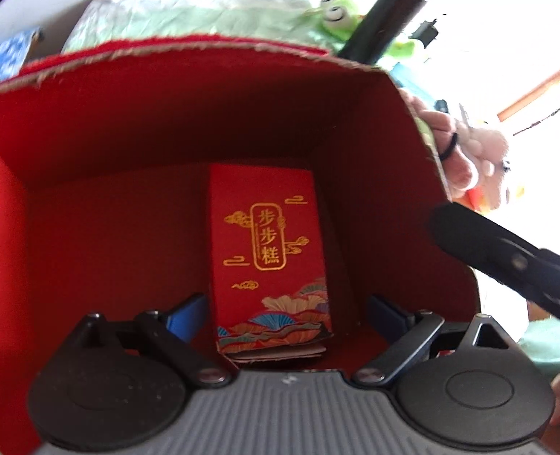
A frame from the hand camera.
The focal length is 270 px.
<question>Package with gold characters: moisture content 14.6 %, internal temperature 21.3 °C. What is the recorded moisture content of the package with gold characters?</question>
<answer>14.6 %</answer>
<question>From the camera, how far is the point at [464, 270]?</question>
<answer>133 millimeters</answer>
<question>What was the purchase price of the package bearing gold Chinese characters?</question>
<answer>The photo cannot show this.</answer>
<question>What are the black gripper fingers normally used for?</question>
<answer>Grasping and holding objects.</answer>
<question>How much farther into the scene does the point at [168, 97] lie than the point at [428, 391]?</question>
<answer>98 millimeters</answer>
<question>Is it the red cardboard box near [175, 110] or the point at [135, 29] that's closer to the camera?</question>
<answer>The red cardboard box near [175, 110]</answer>
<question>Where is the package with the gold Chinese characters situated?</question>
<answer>It is inside a larger, open red box.</answer>
